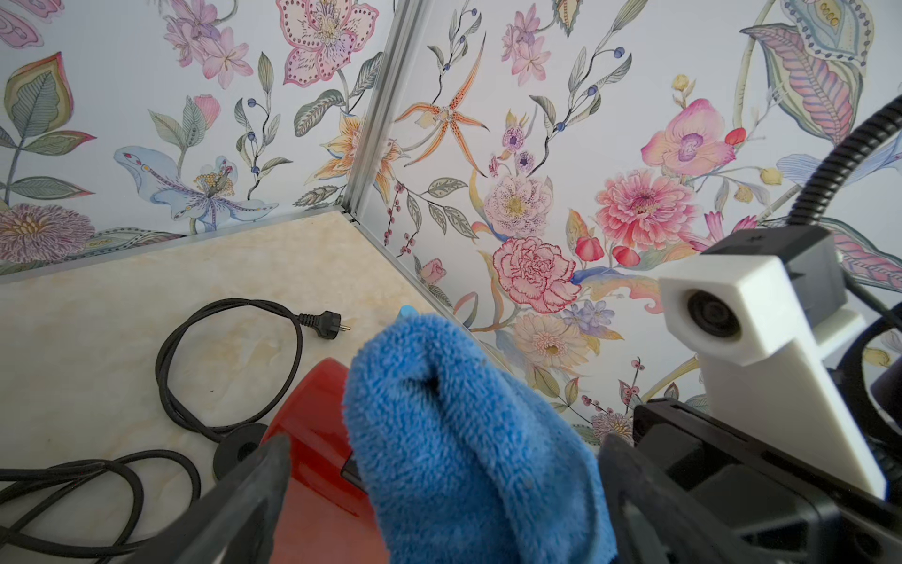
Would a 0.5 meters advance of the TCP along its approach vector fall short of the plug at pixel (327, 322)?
No.
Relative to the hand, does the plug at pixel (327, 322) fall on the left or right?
left
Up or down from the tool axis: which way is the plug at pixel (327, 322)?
down
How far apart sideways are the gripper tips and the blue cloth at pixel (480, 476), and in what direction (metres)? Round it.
right by 0.01
